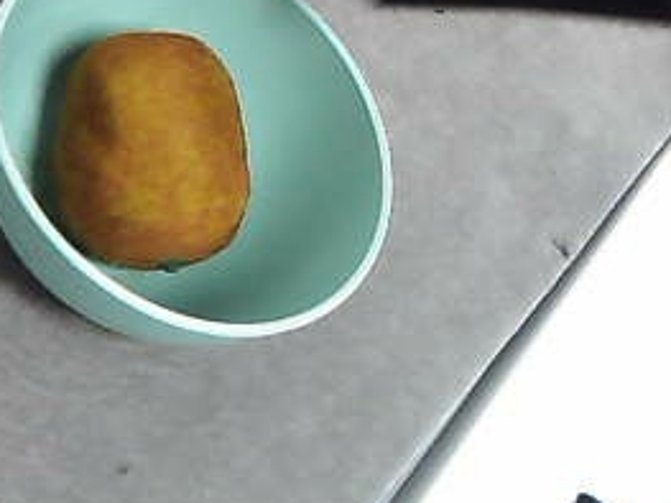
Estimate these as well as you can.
<question>Determine the physical width of the yellowish fruit located at (151,146).</question>
<answer>Somewhere near 2.1 inches.</answer>
<question>Give an estimate of the distance between the bowl located at (322,151) and the yellowish fruit located at (151,146).</question>
<answer>Straight line: 2.7 inches.</answer>
<question>Which lies at a shorter distance from the camera: the yellowish fruit located at (151,146) or the bowl located at (322,151)?</question>
<answer>That's the yellowish fruit.</answer>
